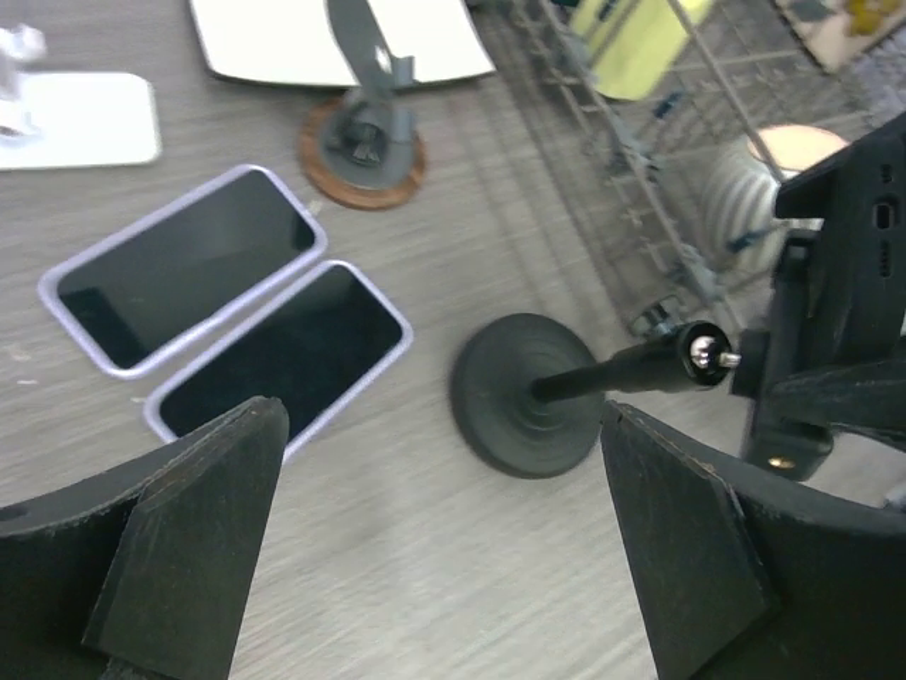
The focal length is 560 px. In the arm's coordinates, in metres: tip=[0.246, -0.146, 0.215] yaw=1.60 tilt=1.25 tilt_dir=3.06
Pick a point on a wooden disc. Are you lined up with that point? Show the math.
Wooden disc: pixel (334, 187)
Where the gripper would land if lowered vertically: (343, 486)
Gap right in the picture ≈ -0.020 m
Gap up in the picture ≈ 0.198 m
Picture right, in the arm's axes = (cos(yaw), sin(yaw)) = (cos(1.60), sin(1.60)) = (-0.029, 1.000)
Picture up, in the arm's axes = (-sin(yaw), cos(yaw)) = (-1.000, -0.029)
Move = gap right * picture right + gap up * picture up = -0.020 * (-0.029, 1.000) + 0.198 * (-1.000, -0.029) = (-0.197, -0.026) m
Goal = tip + move = (0.246, -0.146) + (-0.197, -0.026) = (0.049, -0.172) m
Length of the move = sqrt((-0.197)^2 + (-0.026)^2) = 0.199 m
Lined up (within 0.02 m)? 0.199 >= 0.02, so no
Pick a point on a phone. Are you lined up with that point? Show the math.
Phone: pixel (143, 293)
Where the gripper would land if lowered vertically: (343, 486)
Gap right in the picture ≈ -0.123 m
Gap up in the picture ≈ 0.103 m
Picture right, in the arm's axes = (cos(yaw), sin(yaw)) = (cos(1.60), sin(1.60)) = (-0.029, 1.000)
Picture up, in the arm's axes = (-sin(yaw), cos(yaw)) = (-1.000, -0.029)
Move = gap right * picture right + gap up * picture up = -0.123 * (-0.029, 1.000) + 0.103 * (-1.000, -0.029) = (-0.099, -0.126) m
Goal = tip + move = (0.246, -0.146) + (-0.099, -0.126) = (0.147, -0.272) m
Length of the move = sqrt((-0.099)^2 + (-0.126)^2) = 0.160 m
Lined up (within 0.02 m)? 0.160 >= 0.02, so no
